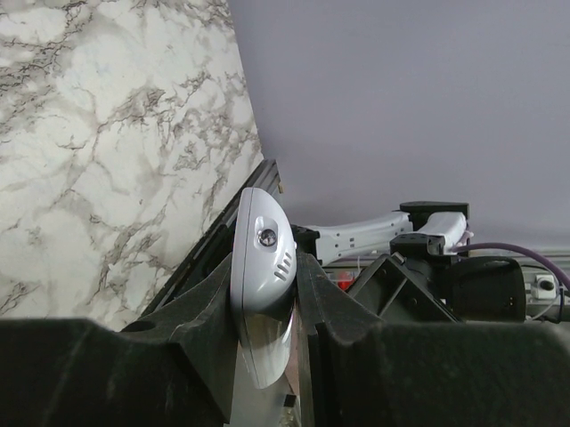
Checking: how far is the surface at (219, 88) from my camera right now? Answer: Approximately 23.7 inches.
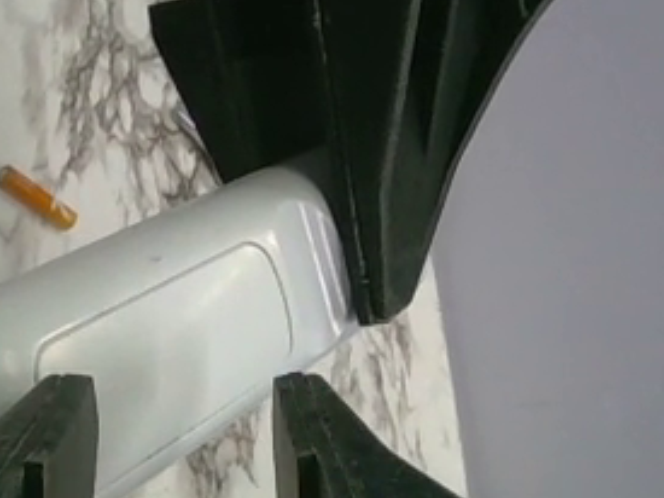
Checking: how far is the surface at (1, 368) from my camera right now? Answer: Approximately 5.6 inches.
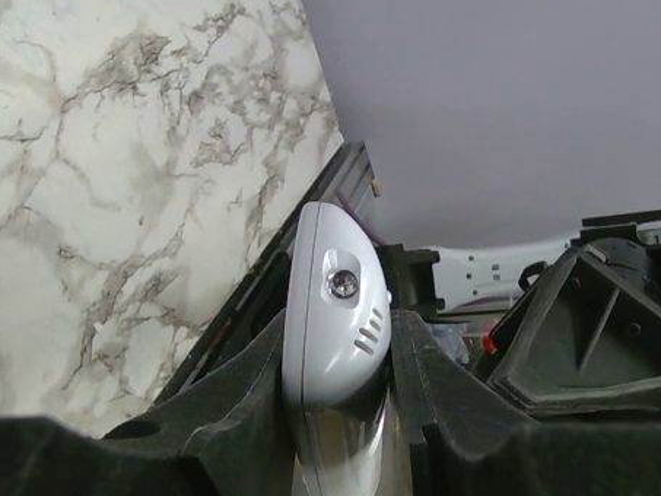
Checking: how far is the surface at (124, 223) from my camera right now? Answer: Approximately 15.9 inches.
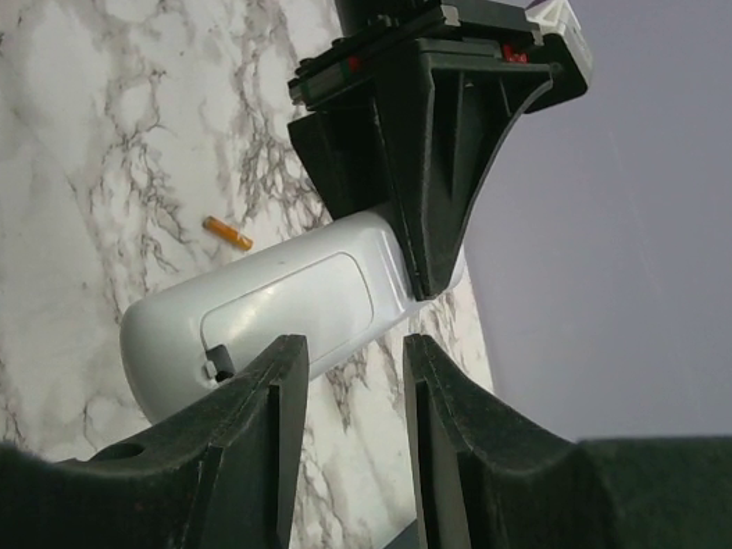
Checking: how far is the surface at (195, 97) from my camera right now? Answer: Approximately 18.1 inches.
